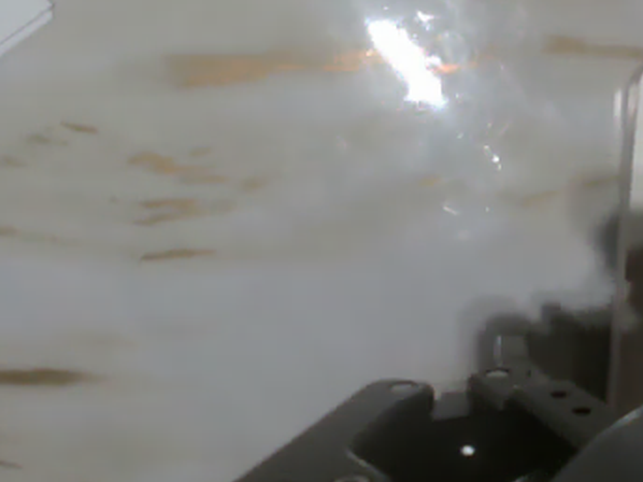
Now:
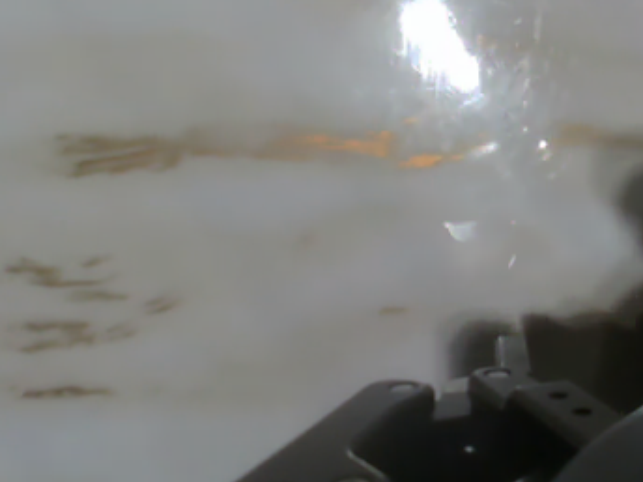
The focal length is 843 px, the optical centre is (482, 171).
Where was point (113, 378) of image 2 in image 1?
[213, 241]
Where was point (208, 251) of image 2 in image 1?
[286, 141]
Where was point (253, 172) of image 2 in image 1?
[319, 81]
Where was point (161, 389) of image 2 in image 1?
[250, 248]
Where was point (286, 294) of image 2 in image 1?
[345, 172]
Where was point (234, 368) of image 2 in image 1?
[306, 231]
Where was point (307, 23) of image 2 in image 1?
out of view
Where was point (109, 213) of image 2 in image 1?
[210, 115]
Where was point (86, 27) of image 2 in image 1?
out of view
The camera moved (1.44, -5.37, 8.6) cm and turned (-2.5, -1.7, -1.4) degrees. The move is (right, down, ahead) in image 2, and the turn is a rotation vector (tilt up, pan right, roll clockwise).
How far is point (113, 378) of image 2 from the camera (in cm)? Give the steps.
In image 1: (213, 241)
Lens distortion: small
With the camera's turn undone = (213, 241) rotated by (2.5, 1.7, 1.4) degrees = (240, 197)
Parallax in y = 197 − 378 = -181 px
Pixels from centre = 197 − 171 = 26 px
Depth = (focal length × move down − pixels from centre × move ahead) / parallax = (843 × (-5.37) − 26 × 8.6) / (-181) = (-4526.91 − 223.6) / (-181) = -4750.51 / (-181) = 26.2 cm
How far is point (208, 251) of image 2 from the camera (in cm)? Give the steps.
In image 1: (286, 141)
Lens distortion: small
With the camera's turn undone = (286, 141) rotated by (2.5, 1.7, 1.4) degrees = (313, 100)
Parallax in y = 100 − 251 = -151 px
Pixels from centre = 100 − 171 = -71 px
Depth = (focal length × move down − pixels from centre × move ahead) / parallax = (843 × (-5.37) − (-71) × 8.6) / (-151) = (-4526.91 − (-610.6)) / (-151) = -3916.31 / (-151) = 25.9 cm
